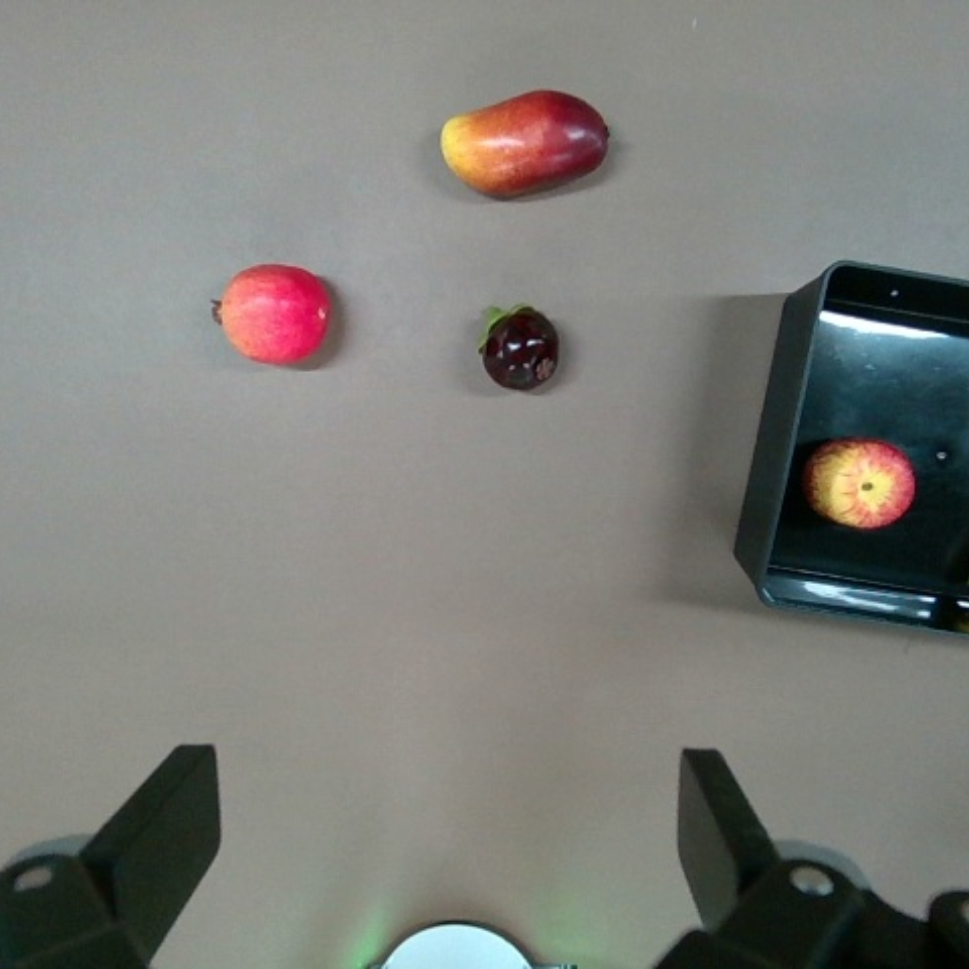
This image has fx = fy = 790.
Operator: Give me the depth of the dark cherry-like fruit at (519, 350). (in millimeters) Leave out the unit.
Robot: 578
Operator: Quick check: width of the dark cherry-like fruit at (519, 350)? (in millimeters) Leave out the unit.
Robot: 57
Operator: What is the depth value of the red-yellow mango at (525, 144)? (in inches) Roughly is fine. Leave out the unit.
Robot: 22
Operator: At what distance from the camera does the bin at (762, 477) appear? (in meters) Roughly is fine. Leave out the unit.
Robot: 0.59
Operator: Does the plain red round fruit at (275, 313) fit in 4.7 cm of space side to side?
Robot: No.
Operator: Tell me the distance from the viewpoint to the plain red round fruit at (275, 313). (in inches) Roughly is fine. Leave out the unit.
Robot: 22
